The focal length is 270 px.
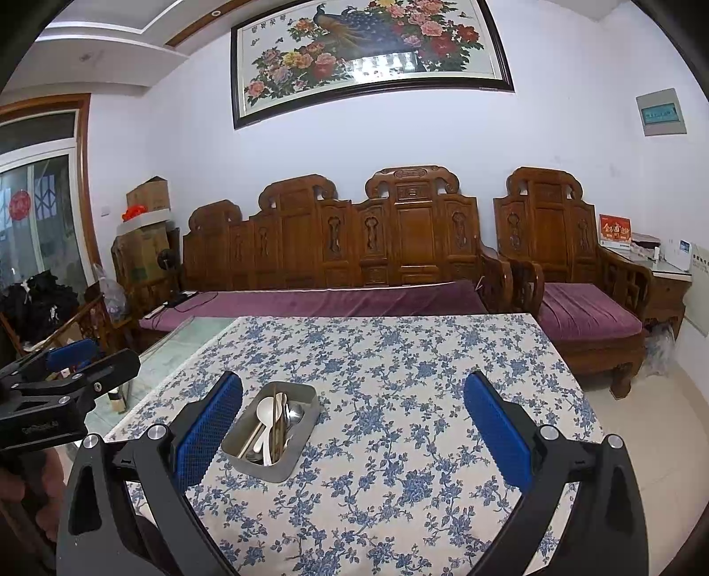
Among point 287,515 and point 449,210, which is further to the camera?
point 449,210

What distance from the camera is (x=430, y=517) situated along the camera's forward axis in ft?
0.92

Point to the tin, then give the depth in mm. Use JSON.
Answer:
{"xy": [284, 465], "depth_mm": 365}

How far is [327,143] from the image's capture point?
142.4 cm

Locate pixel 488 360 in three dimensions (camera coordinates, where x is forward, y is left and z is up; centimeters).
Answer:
(59.9, -33.2, -14.9)

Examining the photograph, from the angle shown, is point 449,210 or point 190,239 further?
point 190,239

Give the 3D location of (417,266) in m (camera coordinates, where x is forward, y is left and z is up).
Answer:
(1.440, -0.349, 0.176)

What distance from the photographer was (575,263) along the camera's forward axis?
3.837 ft

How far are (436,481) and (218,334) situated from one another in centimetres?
84.5

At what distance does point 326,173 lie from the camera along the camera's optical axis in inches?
58.69

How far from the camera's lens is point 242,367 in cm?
69.4

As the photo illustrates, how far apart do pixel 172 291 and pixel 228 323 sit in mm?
1204

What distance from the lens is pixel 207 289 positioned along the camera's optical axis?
1852mm

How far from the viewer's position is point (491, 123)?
1148 millimetres

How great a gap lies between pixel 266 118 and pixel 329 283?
117.3 cm

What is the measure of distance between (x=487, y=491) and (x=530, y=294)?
2.624 feet

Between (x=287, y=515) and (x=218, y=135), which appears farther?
(x=218, y=135)

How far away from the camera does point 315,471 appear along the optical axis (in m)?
0.38
